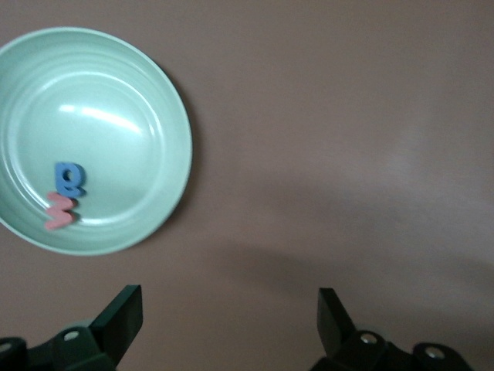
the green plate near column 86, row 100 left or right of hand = left
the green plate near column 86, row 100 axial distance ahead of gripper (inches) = 4.9
